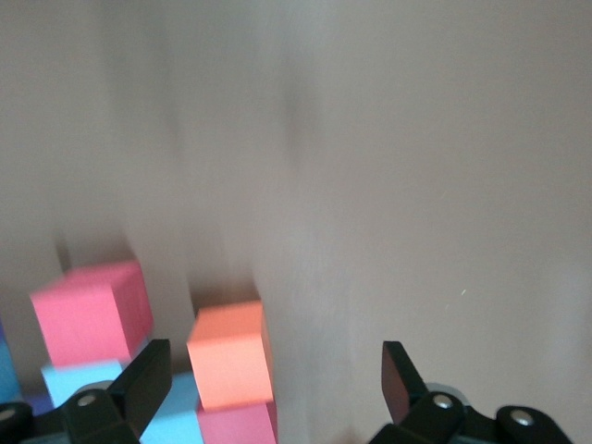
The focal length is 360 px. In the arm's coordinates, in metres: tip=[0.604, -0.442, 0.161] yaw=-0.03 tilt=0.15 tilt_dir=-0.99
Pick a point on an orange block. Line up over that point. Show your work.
Orange block: pixel (230, 356)
Where the gripper would land: (271, 255)
Error right in the image ≈ -0.034 m
Error up in the image ≈ -0.059 m
Image right, in the arm's axes = (cos(yaw), sin(yaw)) = (cos(-0.03), sin(-0.03)) = (1.000, -0.030)
Image up, in the arm's axes = (-sin(yaw), cos(yaw)) = (0.030, 1.000)
Move = error right · image right + error up · image up = -0.034 · (1.000, -0.030) + (-0.059) · (0.030, 1.000) = (-0.036, -0.058) m
New position = tip + move = (0.604, -0.442) + (-0.036, -0.058) = (0.568, -0.500) m
Length of the move = √((-0.036)² + (-0.058)²) = 0.068 m
Lined up before moving (within 0.02 m)? 0.068 ≥ 0.02, so no
